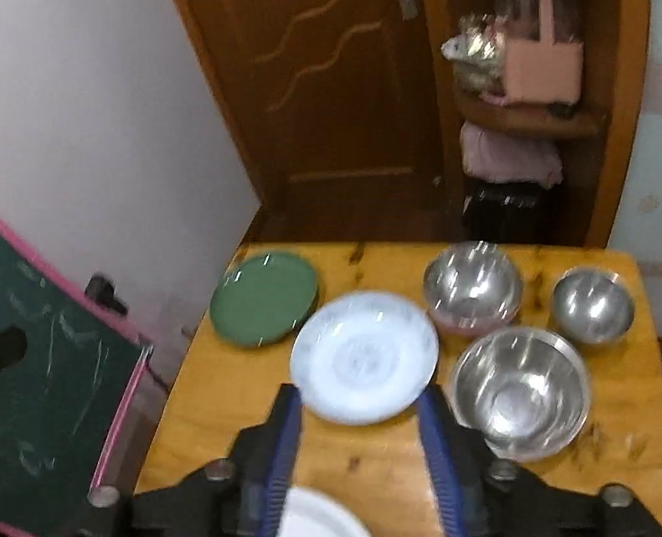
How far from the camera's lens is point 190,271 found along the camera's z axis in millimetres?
1387

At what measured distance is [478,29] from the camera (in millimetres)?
918

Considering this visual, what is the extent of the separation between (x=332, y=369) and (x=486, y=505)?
0.43m

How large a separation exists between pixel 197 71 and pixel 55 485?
1.42 m

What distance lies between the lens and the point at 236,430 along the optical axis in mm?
464

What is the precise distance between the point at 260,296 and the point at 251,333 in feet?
0.23

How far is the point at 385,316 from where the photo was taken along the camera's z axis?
508 millimetres

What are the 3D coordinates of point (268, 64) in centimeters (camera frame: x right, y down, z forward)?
(-24.3, -76.3, 132.5)

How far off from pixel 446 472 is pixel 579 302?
1.431 feet

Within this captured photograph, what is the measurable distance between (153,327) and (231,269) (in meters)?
0.70

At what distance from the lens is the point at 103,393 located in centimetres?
67.0

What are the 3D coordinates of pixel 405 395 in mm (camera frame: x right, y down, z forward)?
(83, 144, 426)

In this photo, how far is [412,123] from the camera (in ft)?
4.55

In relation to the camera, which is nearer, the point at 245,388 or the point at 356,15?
the point at 245,388

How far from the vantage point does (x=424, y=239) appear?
5.092 feet

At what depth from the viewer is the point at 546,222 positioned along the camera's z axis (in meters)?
1.06

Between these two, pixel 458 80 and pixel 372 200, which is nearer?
pixel 458 80

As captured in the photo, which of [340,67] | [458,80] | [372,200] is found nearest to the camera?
[458,80]

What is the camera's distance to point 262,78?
1377mm

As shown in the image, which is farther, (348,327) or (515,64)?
(515,64)

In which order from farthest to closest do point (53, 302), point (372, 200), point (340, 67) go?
point (372, 200) > point (340, 67) > point (53, 302)

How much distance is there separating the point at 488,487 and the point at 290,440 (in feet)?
0.17

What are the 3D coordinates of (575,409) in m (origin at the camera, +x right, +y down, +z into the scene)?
(0.251, 0.143, 0.330)
